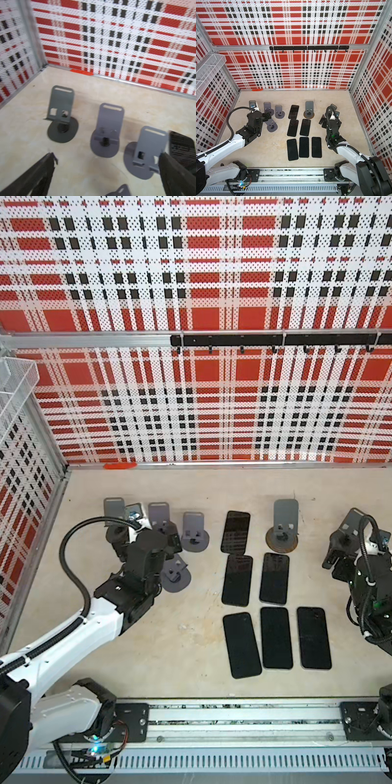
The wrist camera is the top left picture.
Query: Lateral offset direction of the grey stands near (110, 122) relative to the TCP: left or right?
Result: right
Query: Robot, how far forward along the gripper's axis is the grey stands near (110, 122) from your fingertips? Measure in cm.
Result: 14.3
